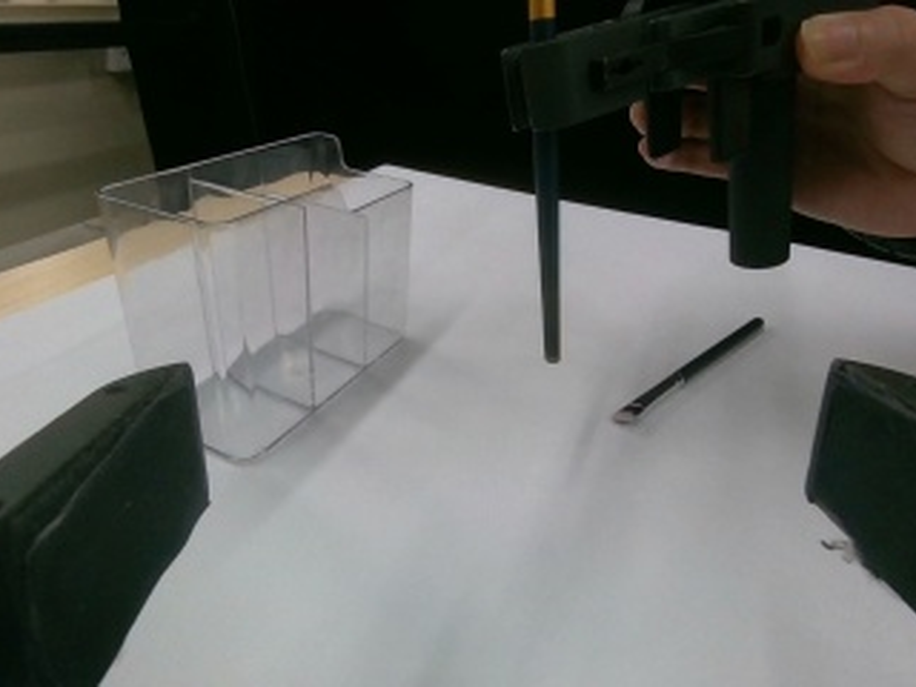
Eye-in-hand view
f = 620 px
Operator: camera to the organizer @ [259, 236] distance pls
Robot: 21.1 cm
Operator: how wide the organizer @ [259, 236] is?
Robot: 12.9 cm
